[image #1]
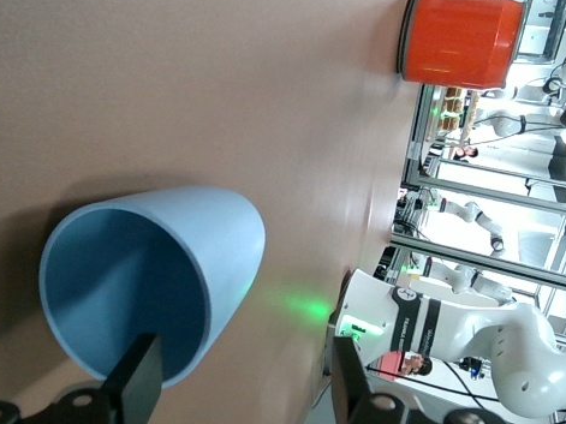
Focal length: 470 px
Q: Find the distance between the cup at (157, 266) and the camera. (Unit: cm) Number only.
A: 24.5
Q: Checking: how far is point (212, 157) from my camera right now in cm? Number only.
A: 29.8
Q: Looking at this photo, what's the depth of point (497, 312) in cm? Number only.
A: 87.6
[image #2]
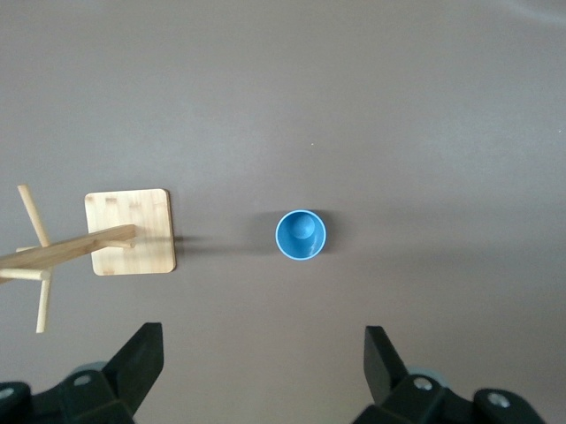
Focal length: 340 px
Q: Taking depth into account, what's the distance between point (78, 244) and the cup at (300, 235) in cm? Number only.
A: 35.3
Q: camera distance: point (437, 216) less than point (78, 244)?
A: No
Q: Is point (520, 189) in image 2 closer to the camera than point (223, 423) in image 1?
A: No
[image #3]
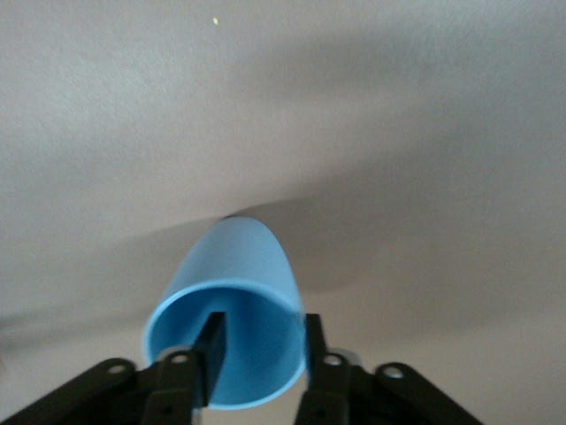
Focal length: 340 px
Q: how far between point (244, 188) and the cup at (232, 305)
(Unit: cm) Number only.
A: 8.1
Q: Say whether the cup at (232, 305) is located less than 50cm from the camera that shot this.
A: Yes
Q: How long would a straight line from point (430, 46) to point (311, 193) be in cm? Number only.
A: 11.9
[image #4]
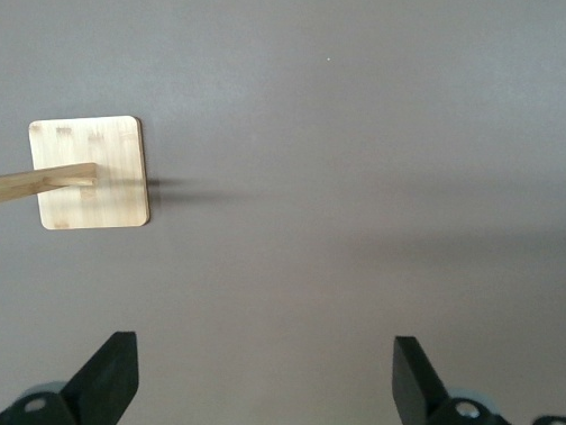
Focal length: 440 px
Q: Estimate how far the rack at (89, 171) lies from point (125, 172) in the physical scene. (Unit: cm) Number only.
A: 4.7
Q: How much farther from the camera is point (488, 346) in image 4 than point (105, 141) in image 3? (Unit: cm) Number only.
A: 43.7
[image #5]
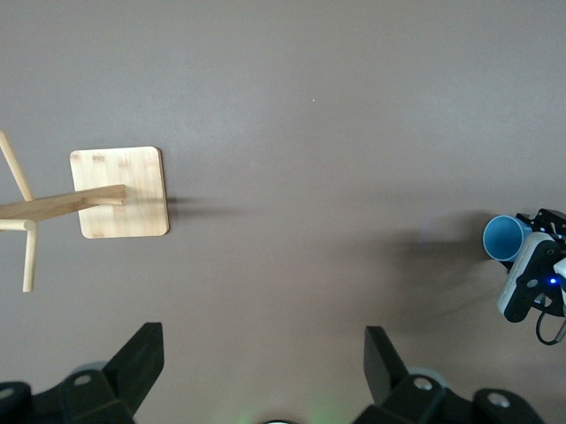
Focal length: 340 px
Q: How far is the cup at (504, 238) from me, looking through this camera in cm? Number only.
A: 56.1
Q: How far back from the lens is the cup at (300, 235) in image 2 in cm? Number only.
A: 62.9
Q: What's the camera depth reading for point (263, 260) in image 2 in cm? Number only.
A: 64.7
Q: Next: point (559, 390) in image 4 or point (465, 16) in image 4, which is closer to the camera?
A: point (465, 16) in image 4
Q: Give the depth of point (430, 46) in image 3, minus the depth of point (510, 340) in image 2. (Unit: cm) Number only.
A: -42.6
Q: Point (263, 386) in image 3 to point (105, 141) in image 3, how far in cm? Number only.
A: 17.8
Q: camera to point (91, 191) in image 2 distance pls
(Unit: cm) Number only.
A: 65.1
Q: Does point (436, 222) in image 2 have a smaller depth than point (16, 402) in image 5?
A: No
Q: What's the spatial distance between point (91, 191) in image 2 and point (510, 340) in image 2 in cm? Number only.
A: 84.1
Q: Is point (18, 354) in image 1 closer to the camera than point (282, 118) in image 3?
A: Yes
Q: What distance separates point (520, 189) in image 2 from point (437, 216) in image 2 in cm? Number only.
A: 15.3
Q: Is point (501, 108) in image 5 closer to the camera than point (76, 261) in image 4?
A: Yes
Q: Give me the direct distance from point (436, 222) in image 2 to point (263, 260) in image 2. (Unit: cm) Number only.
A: 32.6
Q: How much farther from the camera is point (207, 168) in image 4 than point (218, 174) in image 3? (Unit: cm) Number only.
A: 39.8
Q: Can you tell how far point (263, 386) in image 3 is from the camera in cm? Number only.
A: 17.7
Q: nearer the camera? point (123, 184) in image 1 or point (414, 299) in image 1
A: point (123, 184) in image 1
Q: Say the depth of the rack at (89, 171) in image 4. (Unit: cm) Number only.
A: 61.1
